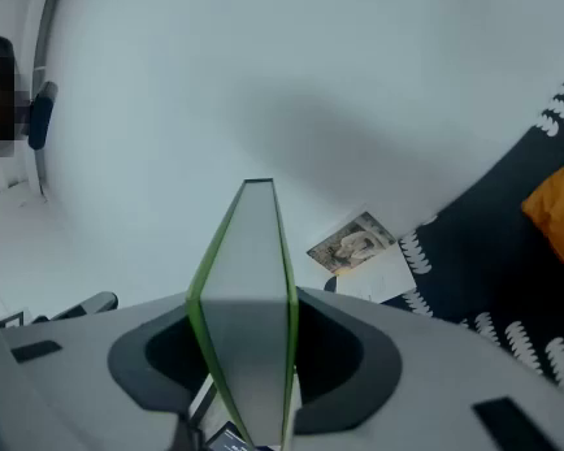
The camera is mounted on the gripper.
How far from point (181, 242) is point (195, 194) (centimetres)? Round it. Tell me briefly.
~27 centimetres

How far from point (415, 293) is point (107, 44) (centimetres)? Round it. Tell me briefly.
~137 centimetres

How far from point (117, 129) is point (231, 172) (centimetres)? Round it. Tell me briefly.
~58 centimetres

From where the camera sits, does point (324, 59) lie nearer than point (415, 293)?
Yes.

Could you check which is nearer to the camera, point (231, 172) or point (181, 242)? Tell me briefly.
Point (231, 172) is closest.

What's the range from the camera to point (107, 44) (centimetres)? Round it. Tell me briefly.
It's roughly 39 centimetres from the lens.

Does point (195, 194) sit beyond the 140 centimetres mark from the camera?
No.

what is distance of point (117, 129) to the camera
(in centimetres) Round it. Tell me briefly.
The camera is 57 centimetres from point (117, 129).

